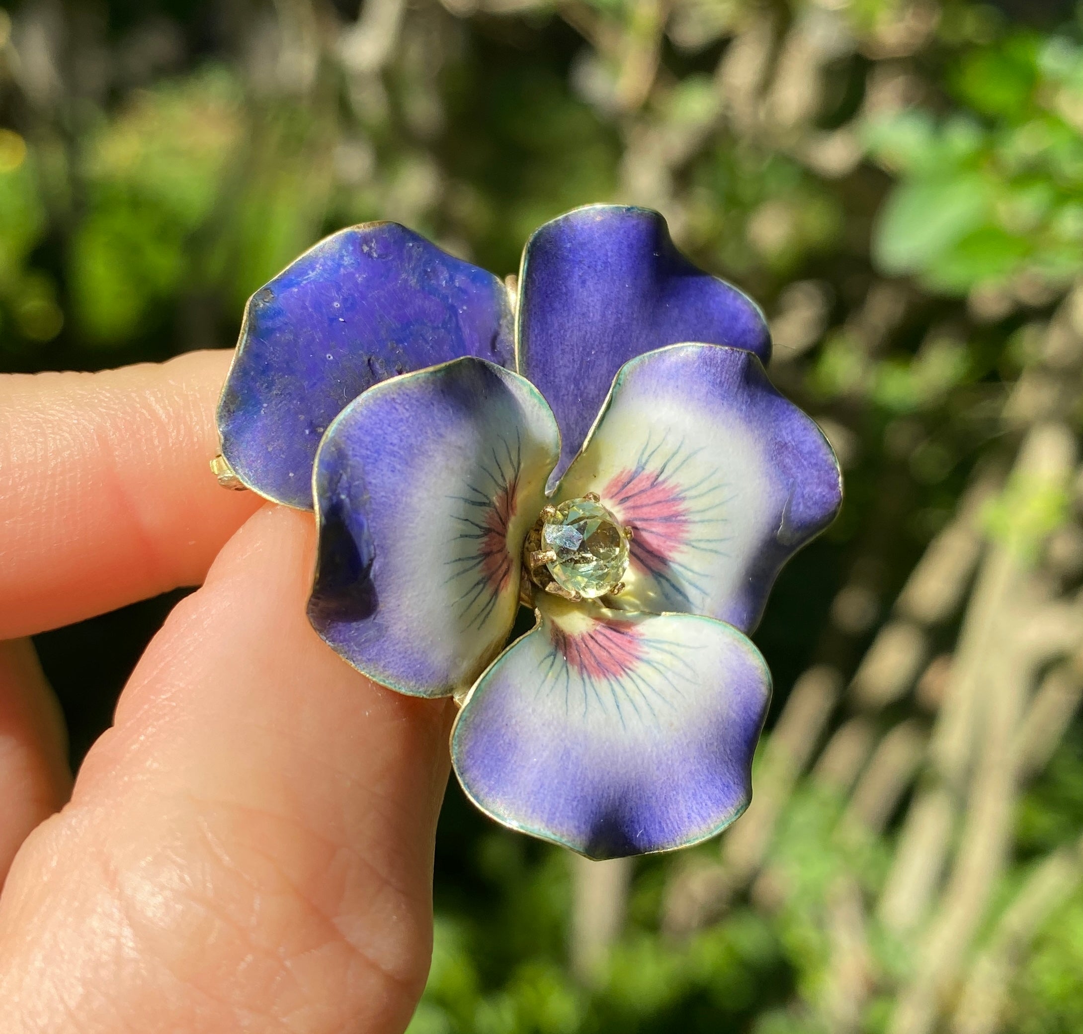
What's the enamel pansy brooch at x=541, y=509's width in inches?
1.3 inches
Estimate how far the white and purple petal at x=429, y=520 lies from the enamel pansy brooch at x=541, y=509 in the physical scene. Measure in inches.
0.5 inches
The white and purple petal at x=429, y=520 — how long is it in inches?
0.8 inches
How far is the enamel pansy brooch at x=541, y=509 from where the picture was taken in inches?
3.8 inches
